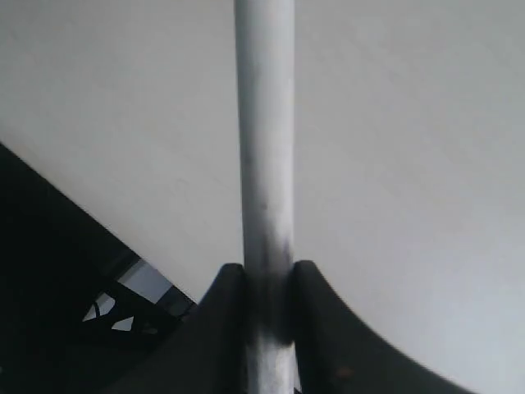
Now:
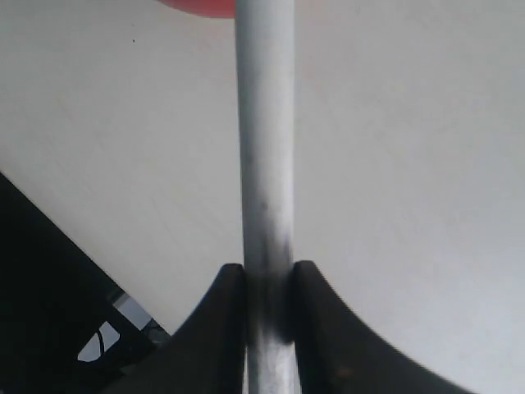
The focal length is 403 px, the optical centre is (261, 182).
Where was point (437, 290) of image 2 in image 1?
[426, 193]
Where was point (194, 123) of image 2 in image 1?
[153, 34]
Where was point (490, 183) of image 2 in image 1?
[467, 70]
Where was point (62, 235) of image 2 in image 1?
[32, 170]
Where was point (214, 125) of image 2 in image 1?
[175, 35]
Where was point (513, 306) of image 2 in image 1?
[508, 203]
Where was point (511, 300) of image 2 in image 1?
[505, 197]
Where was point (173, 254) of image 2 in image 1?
[148, 179]
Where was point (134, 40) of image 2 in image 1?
out of view
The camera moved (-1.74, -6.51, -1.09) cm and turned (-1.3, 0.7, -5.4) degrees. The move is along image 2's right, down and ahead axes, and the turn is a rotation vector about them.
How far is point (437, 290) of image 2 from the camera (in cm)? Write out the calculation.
Same point in image 1: (426, 193)
Lens distortion: small
With the camera's turn undone = (426, 193) rotated by (1.3, -0.7, 5.4) degrees = (419, 199)
Shift in y = 199 − 290 = -91 px
Pixels from centre = 199 − 182 = 17 px
Depth = (focal length × move down − pixels from centre × move ahead) / shift = (403 × (-6.51) − 17 × (-1.09)) / (-91) = (-2623.53 − (-18.53)) / (-91) = -2605 / (-91) = 28.6 cm
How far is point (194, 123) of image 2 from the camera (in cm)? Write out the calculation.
Same point in image 1: (153, 34)
Lens distortion: small
With the camera's turn undone = (153, 34) rotated by (1.3, -0.7, 5.4) degrees = (162, 13)
Shift in y = 13 − 123 = -110 px
Pixels from centre = 13 − 182 = -169 px
Depth = (focal length × move down − pixels from centre × move ahead) / shift = (403 × (-6.51) − (-169) × (-1.09)) / (-110) = (-2623.53 − 184.21) / (-110) = -2807.74 / (-110) = 25.5 cm
